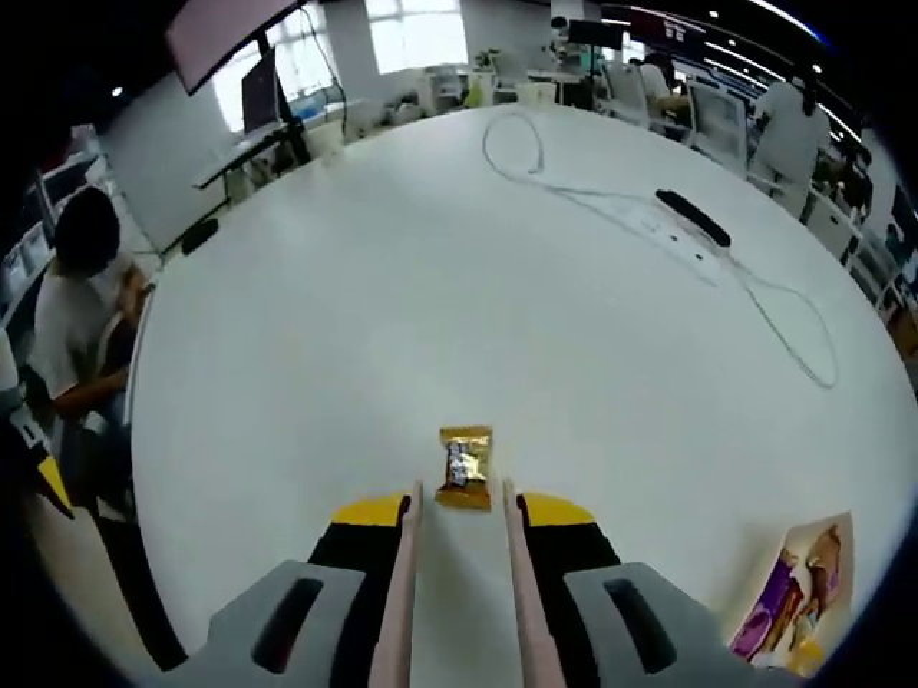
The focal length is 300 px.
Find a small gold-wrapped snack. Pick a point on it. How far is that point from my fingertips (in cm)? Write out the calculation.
Where the fingertips would meet: pixel (489, 479), depth ~ 12.8 cm
Small gold-wrapped snack: pixel (464, 490), depth ~ 13.9 cm
Forward = object depth - fingertip depth = 13.9 - 12.8 = 1.1 cm
Right of the fingertips ~ -1.1 cm
Down from the fingertips ~ 1.1 cm
Distance = sqrt(forward**2 + right**2 + down**2) = sqrt(1.1**2 + (-1.1)**2 + 1.1**2) = 1.9 cm
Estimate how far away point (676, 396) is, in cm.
15.8
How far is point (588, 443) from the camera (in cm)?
15.1
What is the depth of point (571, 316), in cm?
20.1
